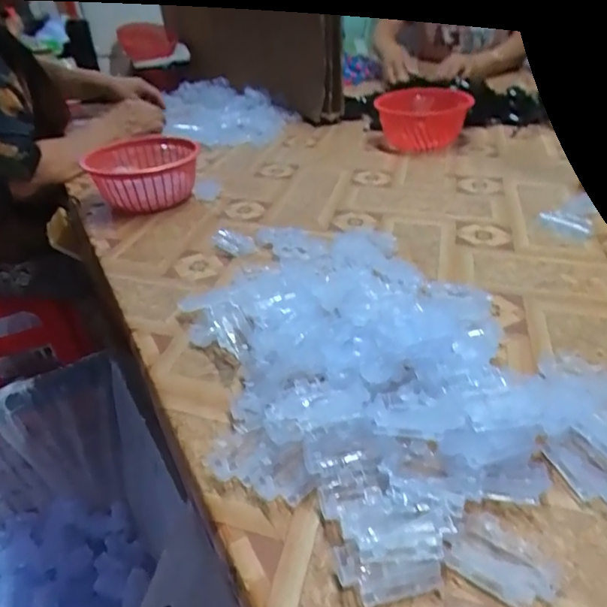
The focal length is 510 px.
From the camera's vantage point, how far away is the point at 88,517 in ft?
3.485

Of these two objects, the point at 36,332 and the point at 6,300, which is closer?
the point at 6,300

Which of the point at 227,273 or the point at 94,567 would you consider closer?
the point at 227,273

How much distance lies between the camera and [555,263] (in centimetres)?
61.9

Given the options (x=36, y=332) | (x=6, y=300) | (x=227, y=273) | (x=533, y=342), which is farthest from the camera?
(x=36, y=332)

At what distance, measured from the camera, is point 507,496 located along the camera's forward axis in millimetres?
354

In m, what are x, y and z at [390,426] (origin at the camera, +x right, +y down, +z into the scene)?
(0.065, 0.092, 0.380)

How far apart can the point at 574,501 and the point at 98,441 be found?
0.932 metres

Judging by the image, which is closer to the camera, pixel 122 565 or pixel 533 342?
pixel 533 342

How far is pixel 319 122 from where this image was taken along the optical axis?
1131 millimetres

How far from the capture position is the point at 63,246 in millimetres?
875

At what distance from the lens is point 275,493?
37.3cm

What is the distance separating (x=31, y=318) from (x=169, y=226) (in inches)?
34.49

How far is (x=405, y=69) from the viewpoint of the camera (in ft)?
4.172

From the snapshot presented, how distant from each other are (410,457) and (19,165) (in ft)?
2.798

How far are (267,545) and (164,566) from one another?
0.358 metres

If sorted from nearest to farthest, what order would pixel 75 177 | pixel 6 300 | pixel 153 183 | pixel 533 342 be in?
pixel 533 342, pixel 153 183, pixel 75 177, pixel 6 300

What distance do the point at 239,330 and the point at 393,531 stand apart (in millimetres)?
263

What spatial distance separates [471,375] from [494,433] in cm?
5.4

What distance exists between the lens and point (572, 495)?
14.32 inches

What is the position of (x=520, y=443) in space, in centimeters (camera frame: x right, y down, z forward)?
(15.6, 10.1, 36.4)

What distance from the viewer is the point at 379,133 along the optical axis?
103.9cm

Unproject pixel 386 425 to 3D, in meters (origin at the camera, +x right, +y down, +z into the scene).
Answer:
(0.063, 0.093, 0.384)
